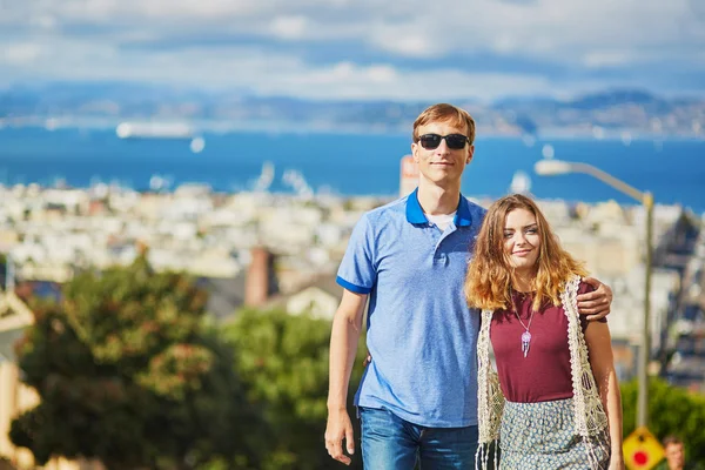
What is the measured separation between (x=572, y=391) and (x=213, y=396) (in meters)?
23.3

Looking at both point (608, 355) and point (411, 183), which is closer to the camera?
point (608, 355)

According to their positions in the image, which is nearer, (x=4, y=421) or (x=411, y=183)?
(x=411, y=183)

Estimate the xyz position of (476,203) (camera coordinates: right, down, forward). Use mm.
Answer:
(458, -115, 4785)

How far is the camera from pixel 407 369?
14.6 ft

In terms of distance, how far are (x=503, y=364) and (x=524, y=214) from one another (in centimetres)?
51

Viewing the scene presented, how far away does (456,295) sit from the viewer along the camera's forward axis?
175 inches

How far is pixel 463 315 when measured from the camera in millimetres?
4434

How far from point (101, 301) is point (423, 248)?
21922 millimetres

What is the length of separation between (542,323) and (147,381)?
21715mm

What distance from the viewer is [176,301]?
2619 cm

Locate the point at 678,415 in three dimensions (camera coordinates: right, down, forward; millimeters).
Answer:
(7041, 3895, 27969)

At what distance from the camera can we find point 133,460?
2512 cm

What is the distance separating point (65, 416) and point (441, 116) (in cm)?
2116

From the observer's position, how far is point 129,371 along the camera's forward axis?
2595 centimetres

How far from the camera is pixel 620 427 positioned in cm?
427

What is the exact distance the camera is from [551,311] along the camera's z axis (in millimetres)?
4230

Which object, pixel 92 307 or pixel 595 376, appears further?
pixel 92 307

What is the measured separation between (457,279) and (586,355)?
1.72 ft

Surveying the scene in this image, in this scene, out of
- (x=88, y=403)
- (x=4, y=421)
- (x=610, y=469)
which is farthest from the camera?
(x=4, y=421)

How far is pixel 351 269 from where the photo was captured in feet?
15.0

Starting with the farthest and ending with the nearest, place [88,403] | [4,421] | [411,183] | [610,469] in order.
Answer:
[4,421], [88,403], [411,183], [610,469]

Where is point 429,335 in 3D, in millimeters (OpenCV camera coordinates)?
(263, 344, 4430)
